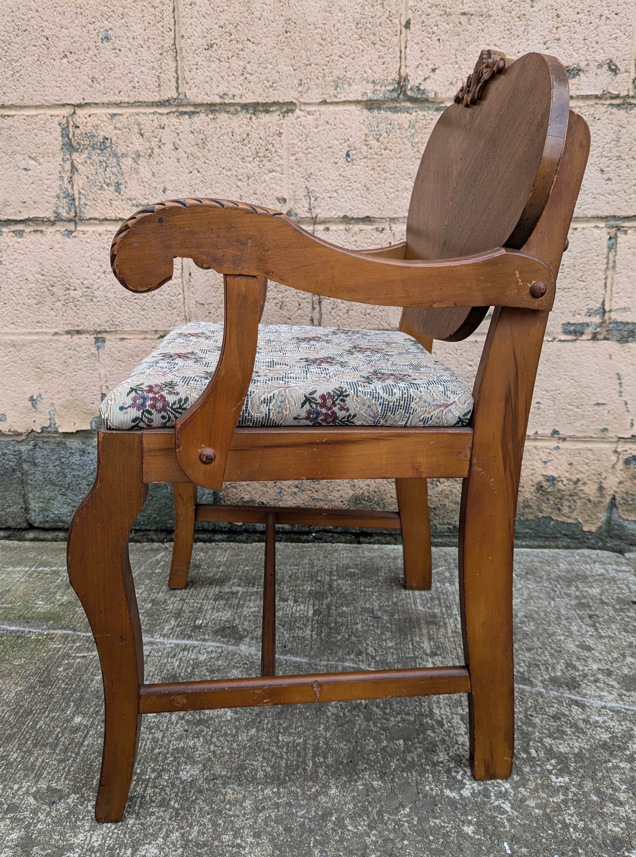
**Question:** How far is the antique wooden chair from me, looking through this camera?
**Answer:** about 37.9 inches

**Question:** Depth check: which is nearer the camera, the point at 471,468 or the cinder block at 176,158?
**Answer:** the point at 471,468

**Question:** What distance separates the carved wood armrest at 317,260 from the camera?
**Answer:** about 34.3 inches

**Question:** Would you say the point at 255,41 is behind the floral upholstered seat, depth-wise, from the camera's view? Return a boolean.
**Answer:** true

**Question:** What's the distance from my viewpoint to the back post at 500,482?
**Answer:** about 38.6 inches

**Question:** From where this photo was taken, how far away is the point at 31,696?
**Answer:** about 46.7 inches

